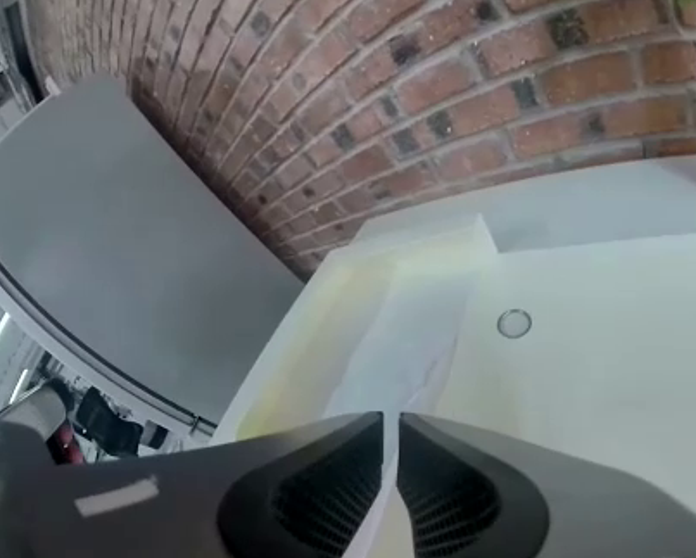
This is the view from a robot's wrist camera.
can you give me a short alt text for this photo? gripper over a pale surface beside a wall
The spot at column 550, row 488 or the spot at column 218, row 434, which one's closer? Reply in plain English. The nearer to the camera, of the spot at column 218, row 434 and the spot at column 550, row 488, is the spot at column 550, row 488.
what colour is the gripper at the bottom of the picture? dark grey and black
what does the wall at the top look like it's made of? it looks like it's made of bricks with mortar between them.
